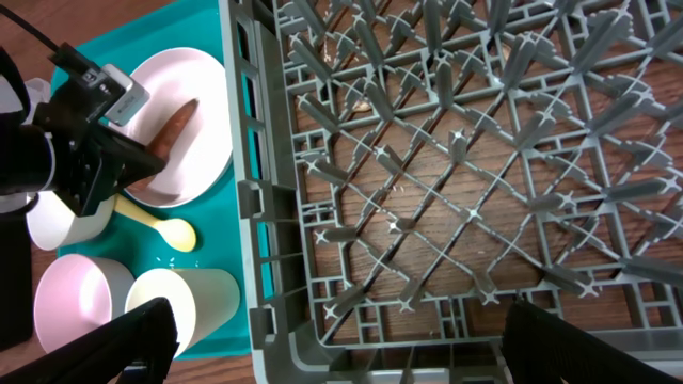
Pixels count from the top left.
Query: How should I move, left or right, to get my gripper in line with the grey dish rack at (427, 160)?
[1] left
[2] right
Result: 2
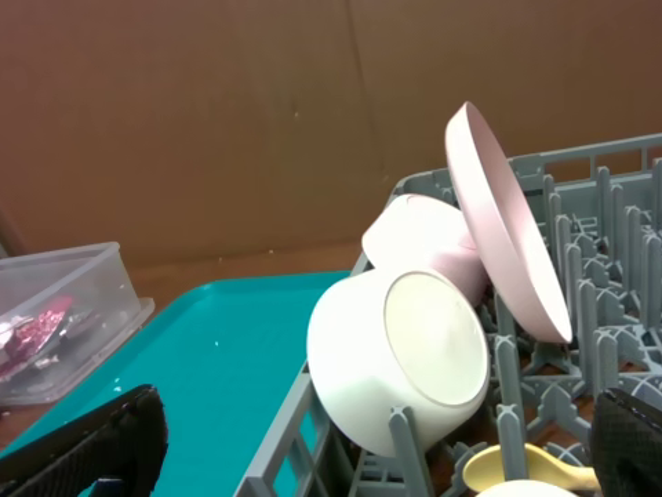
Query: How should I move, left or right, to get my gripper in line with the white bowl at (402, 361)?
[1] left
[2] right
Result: 2
